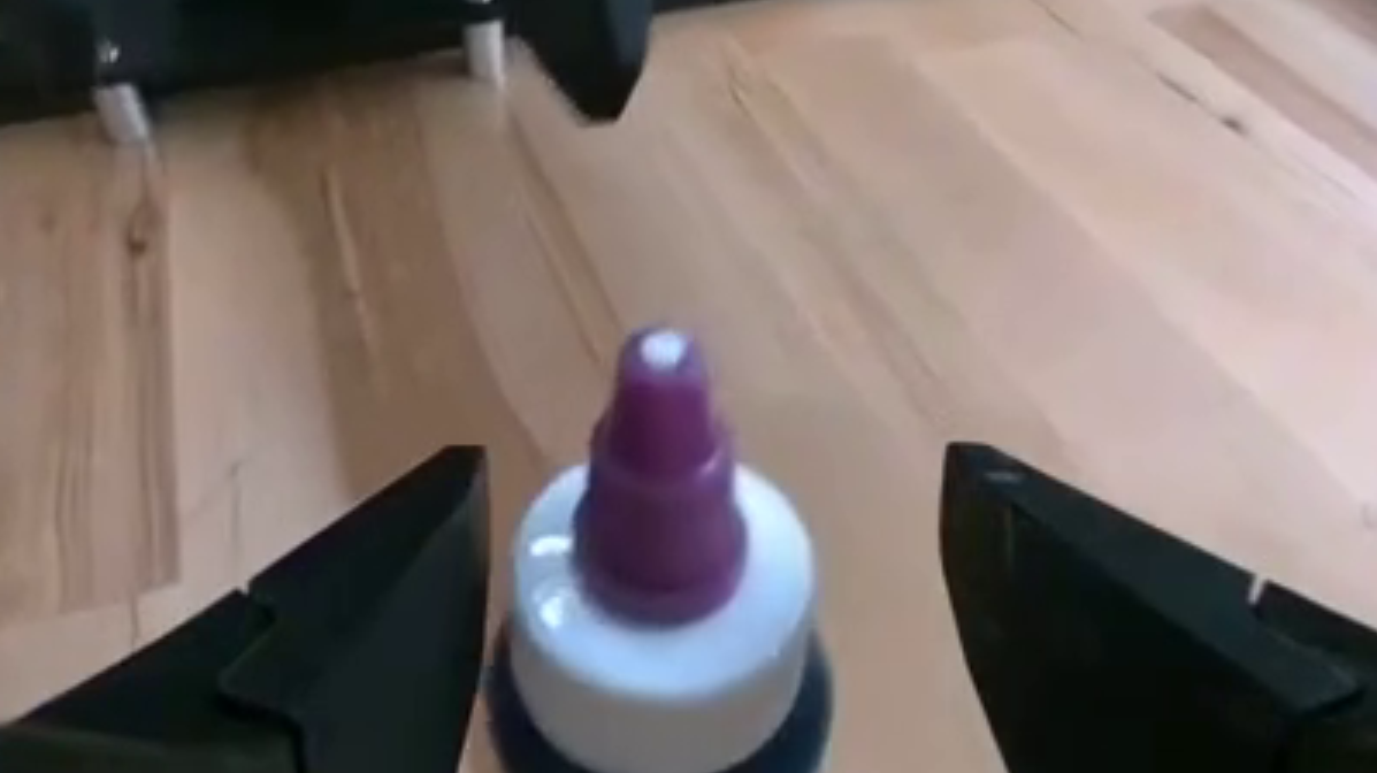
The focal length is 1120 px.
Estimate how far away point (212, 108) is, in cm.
33.0
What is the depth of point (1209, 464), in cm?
22.7
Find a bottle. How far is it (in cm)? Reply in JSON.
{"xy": [660, 691], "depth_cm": 8.7}
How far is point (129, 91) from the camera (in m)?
0.311
